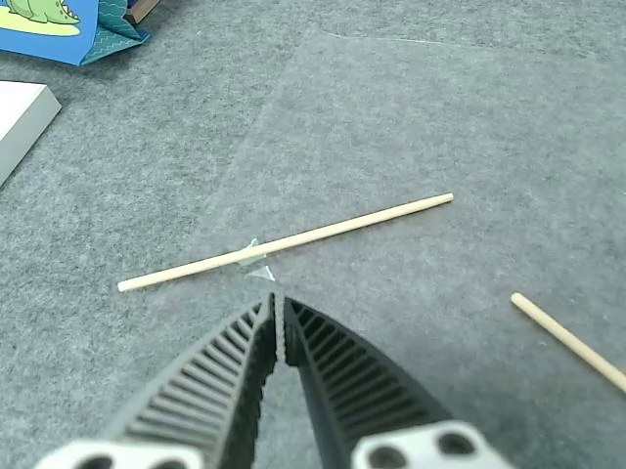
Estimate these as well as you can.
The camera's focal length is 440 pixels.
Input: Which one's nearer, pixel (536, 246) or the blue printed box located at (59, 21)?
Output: I'd say pixel (536, 246).
